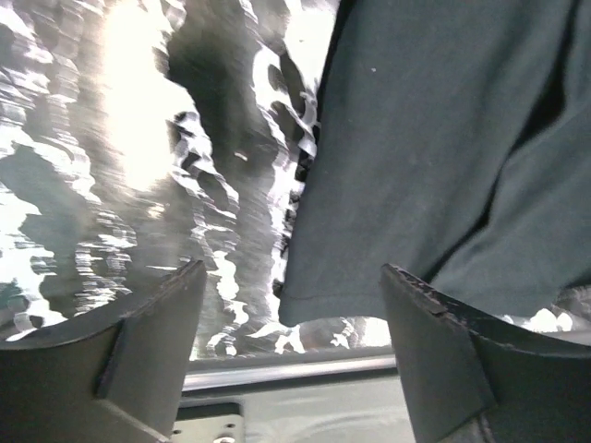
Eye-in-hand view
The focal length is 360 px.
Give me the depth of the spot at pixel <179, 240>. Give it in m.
~0.191 m.

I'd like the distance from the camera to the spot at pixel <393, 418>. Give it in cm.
~32.7 cm.

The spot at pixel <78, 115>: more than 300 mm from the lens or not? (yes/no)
No.

